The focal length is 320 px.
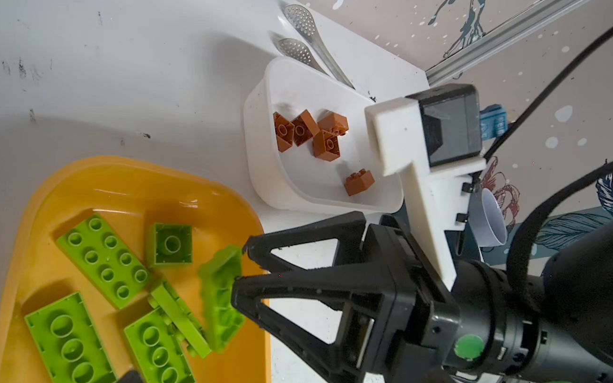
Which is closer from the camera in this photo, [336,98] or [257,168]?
[257,168]

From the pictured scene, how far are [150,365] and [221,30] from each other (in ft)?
1.154

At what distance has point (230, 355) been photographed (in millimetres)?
259

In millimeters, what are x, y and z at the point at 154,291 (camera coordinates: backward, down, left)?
(-229, 70, 114)

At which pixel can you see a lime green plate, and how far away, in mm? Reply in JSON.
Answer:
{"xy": [221, 302], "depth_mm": 219}

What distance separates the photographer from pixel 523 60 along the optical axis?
0.816m

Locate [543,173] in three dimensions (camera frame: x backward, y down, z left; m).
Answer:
(-0.788, -0.037, -0.546)

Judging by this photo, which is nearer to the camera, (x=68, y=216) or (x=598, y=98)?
(x=68, y=216)

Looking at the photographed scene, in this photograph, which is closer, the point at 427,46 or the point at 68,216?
the point at 68,216

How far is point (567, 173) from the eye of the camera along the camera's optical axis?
29.74 inches

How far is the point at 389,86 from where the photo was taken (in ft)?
2.349

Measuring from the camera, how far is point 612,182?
2.315ft

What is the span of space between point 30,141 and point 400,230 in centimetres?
26.8

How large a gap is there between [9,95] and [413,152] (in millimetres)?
281

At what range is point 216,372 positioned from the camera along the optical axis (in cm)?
26.3

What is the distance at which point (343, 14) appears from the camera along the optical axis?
63.9cm

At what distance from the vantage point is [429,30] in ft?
2.518

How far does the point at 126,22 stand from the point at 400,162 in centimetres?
30.6
